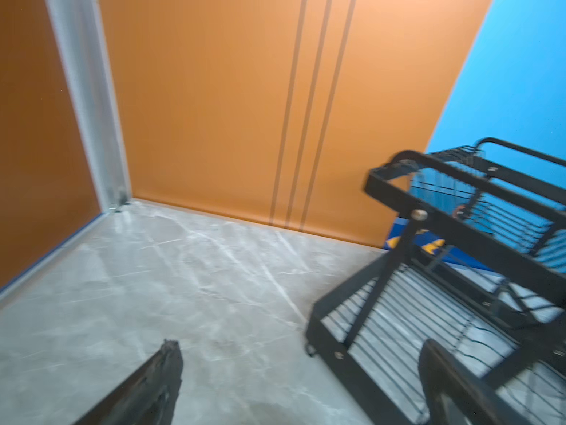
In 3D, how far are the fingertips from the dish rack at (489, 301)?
I'd put it at 445 mm.
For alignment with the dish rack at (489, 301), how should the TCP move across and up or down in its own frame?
Move 313 mm to the right and 212 mm down.
